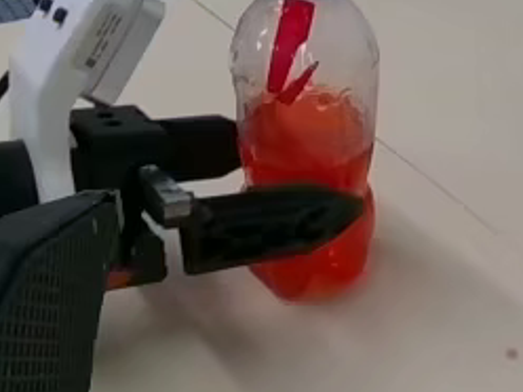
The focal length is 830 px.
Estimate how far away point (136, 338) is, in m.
0.326
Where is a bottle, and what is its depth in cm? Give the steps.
Location: (302, 47)
Edge pixels: (237, 106), (376, 106)
Size in the image = 376 - 237 = 139 px
True size ~ 5.3 cm
Distance from the camera = focal length * true size / size in the image = 830 * 5.3 / 139 = 31.6 cm
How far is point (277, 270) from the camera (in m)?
0.336
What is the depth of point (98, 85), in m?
0.261
